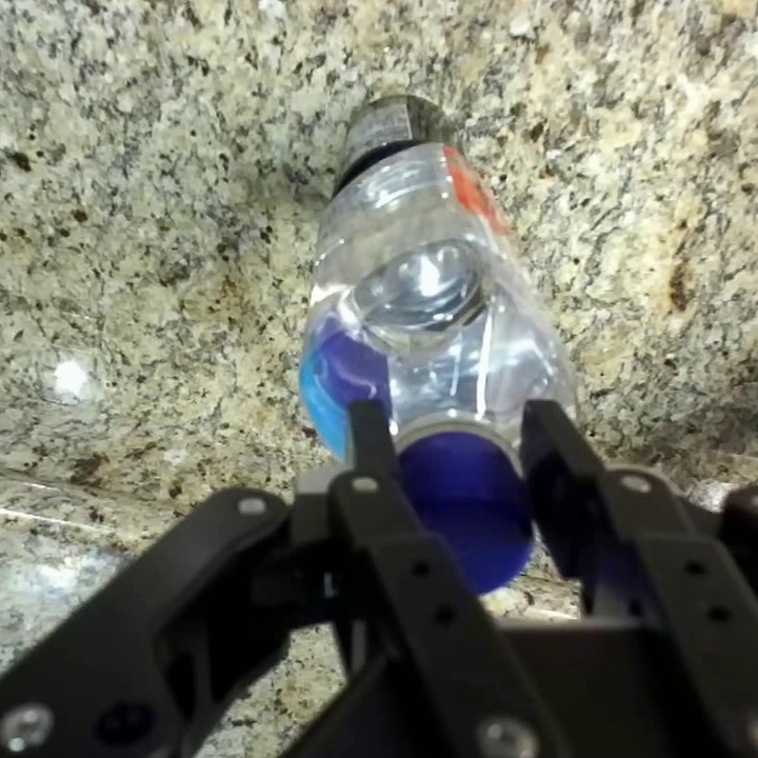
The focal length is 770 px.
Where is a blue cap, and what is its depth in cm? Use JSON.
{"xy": [458, 475], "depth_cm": 15.5}
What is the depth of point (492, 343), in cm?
18.5
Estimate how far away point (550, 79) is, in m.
0.393
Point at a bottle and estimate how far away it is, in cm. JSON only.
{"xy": [435, 343], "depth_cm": 18.8}
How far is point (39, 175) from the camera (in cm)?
43.1
